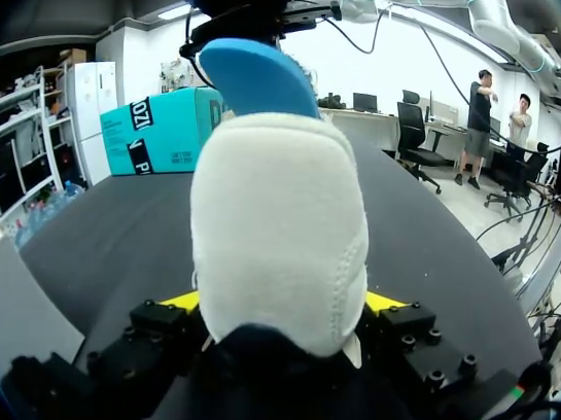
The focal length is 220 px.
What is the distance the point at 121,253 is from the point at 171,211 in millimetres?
91

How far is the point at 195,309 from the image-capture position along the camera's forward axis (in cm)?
7.6

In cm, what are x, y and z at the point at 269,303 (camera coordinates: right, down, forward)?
(-0.3, 2.7, 5.8)

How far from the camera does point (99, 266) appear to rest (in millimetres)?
161

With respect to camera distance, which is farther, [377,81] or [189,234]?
[377,81]

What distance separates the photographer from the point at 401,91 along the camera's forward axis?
1.942m

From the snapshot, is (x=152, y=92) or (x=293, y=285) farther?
(x=152, y=92)

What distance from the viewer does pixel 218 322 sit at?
0.202ft

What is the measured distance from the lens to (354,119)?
295.0cm

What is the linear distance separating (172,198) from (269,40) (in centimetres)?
24.6

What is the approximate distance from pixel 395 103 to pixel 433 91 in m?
0.767

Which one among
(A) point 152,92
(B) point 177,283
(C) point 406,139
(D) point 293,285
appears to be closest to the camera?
(D) point 293,285

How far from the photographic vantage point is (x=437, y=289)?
0.138 metres

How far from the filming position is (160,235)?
21.1 cm

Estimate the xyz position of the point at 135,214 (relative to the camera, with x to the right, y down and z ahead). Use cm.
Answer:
(-20.0, 0.5, 25.0)

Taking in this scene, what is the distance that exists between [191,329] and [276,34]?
0.663ft

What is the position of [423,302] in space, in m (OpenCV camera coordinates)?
(0.111, 0.071, 0.130)

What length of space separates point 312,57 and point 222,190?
3266 mm

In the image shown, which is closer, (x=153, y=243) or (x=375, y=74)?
(x=153, y=243)

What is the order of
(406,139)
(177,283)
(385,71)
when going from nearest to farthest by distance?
(177,283), (406,139), (385,71)

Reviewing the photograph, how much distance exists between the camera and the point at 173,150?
0.364 meters

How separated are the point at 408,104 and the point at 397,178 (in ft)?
7.748

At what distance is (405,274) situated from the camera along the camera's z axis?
15.9cm
